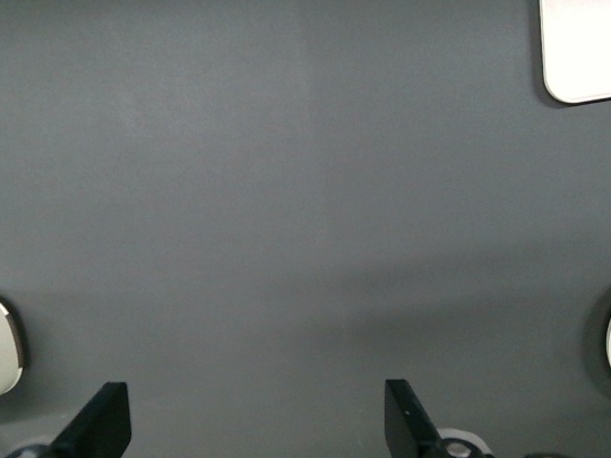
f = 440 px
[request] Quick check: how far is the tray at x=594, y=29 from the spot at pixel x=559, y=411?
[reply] around 472 mm
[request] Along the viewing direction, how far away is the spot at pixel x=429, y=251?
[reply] around 544 mm
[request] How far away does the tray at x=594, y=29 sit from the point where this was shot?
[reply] around 519 mm
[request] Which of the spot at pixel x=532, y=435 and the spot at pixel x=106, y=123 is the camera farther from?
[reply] the spot at pixel x=532, y=435
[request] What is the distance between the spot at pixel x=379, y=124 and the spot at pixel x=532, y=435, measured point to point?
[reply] around 458 mm
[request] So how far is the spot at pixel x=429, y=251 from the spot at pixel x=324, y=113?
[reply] around 210 mm
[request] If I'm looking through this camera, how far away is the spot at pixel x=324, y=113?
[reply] around 514 mm
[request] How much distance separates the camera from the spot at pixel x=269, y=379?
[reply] around 556 mm
